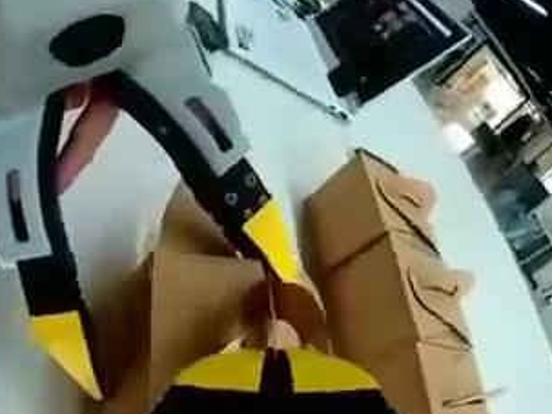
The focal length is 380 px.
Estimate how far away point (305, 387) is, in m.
0.081
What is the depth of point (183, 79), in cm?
15.2
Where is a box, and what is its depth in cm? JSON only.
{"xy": [367, 201], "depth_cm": 33.0}
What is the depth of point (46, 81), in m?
0.104
